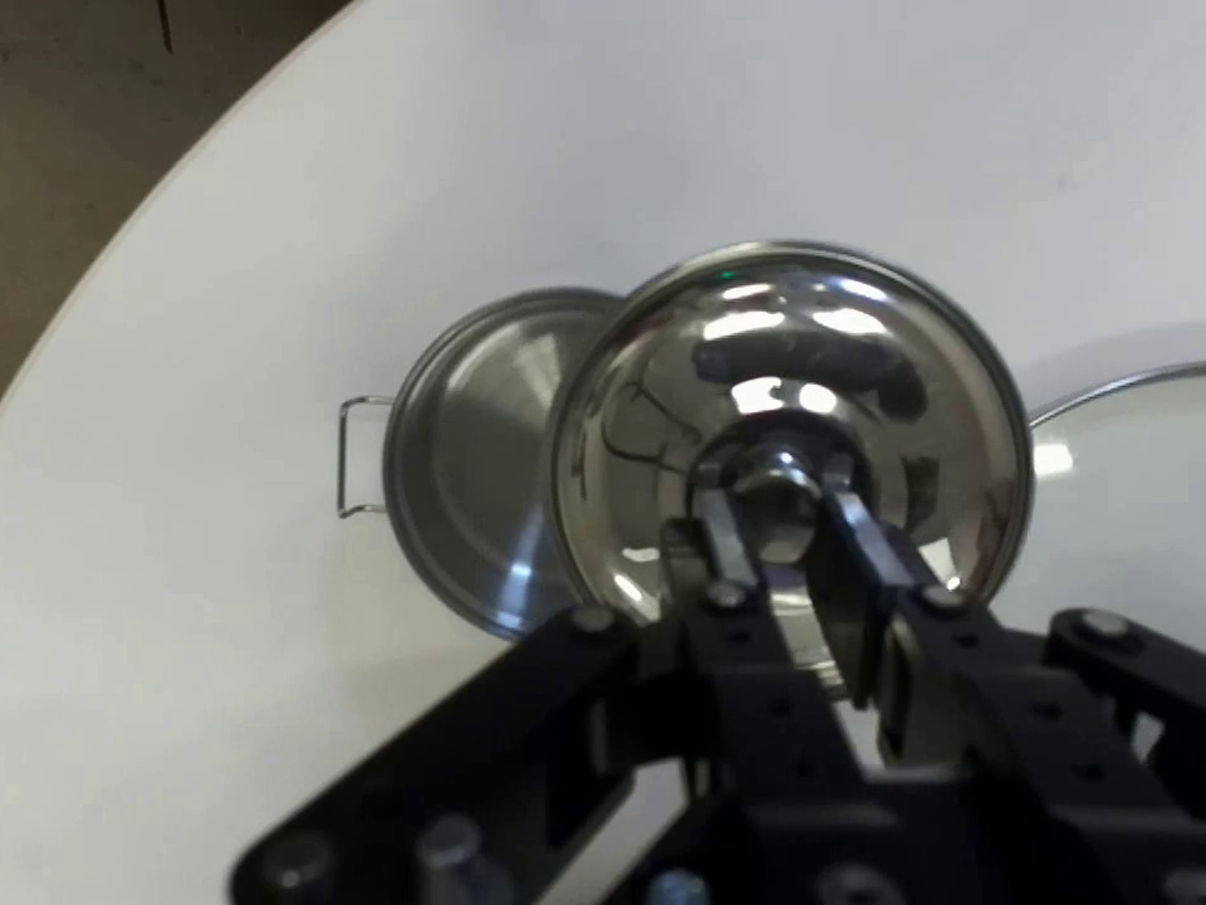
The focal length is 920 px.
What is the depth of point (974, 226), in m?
0.27
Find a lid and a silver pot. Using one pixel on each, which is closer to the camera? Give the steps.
Lid: pixel (783, 407), depth ~ 18.1 cm
Silver pot: pixel (474, 464), depth ~ 25.7 cm
Compare the depths: 18.1 < 25.7
Closer: lid
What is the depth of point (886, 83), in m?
0.26
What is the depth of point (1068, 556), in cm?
28.3
